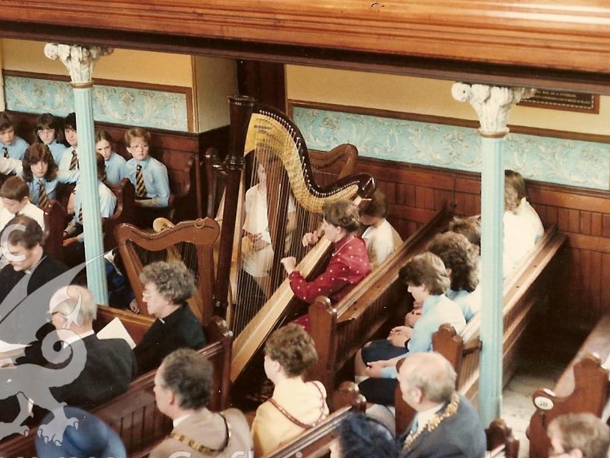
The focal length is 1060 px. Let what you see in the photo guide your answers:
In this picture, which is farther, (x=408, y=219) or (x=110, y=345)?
(x=408, y=219)

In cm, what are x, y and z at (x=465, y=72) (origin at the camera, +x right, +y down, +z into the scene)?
(75, -73, 494)

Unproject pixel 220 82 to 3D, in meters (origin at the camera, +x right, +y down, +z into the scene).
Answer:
(-0.77, -1.32, 9.63)

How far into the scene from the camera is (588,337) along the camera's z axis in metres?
6.79

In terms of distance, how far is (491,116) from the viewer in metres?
5.07

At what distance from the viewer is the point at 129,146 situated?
9.13 m

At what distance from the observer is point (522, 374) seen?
724cm

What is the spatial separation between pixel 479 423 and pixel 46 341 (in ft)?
7.32

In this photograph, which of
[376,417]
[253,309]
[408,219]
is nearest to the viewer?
[376,417]

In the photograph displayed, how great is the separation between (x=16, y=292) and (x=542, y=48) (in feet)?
11.0

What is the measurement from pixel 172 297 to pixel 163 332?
0.69 feet

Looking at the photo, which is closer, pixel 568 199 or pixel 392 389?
pixel 392 389

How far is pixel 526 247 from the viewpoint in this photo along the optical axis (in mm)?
7399

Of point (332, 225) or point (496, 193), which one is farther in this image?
point (332, 225)

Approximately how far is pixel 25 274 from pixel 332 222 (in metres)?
1.87

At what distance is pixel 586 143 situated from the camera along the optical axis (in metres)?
7.69

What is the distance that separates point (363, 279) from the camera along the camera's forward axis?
22.2 feet

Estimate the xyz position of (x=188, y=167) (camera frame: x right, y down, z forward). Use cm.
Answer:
(-103, -55, 944)

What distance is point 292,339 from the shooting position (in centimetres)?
499

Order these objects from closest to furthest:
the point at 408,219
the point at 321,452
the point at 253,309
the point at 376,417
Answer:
the point at 321,452, the point at 376,417, the point at 253,309, the point at 408,219

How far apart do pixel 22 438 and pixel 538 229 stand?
162 inches

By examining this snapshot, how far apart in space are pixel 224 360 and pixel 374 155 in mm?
3393

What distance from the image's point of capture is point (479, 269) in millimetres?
6453
